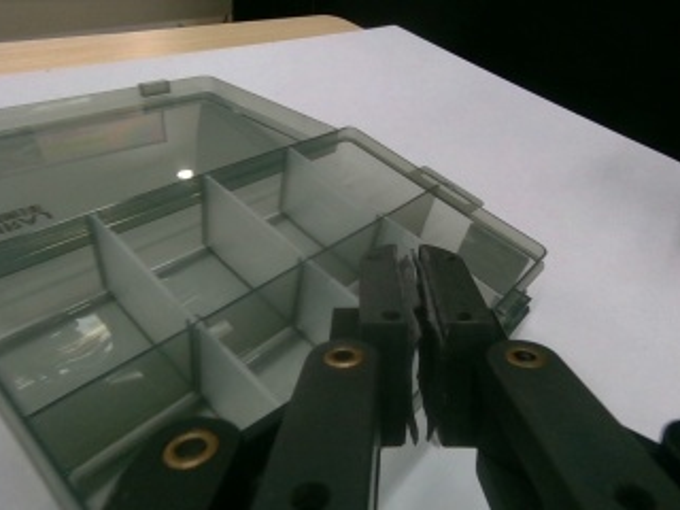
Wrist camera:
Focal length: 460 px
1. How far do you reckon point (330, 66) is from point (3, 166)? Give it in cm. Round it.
28
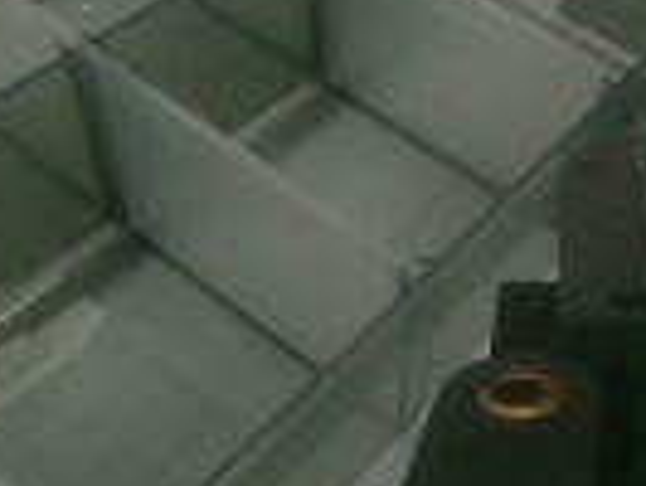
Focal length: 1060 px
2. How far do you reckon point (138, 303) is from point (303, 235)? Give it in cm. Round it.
4
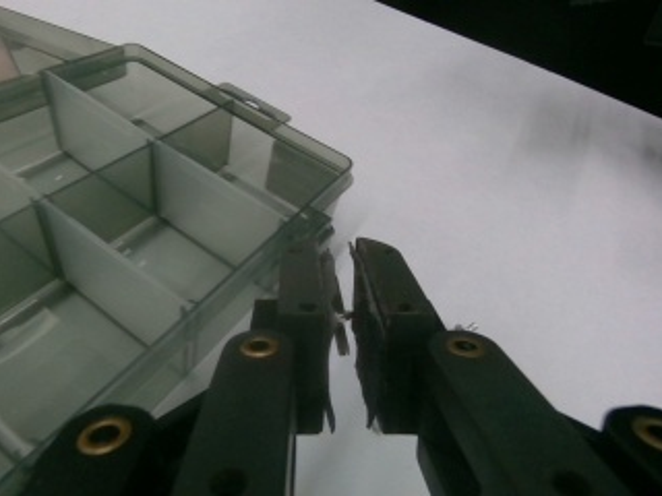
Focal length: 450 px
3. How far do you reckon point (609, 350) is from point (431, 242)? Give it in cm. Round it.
9
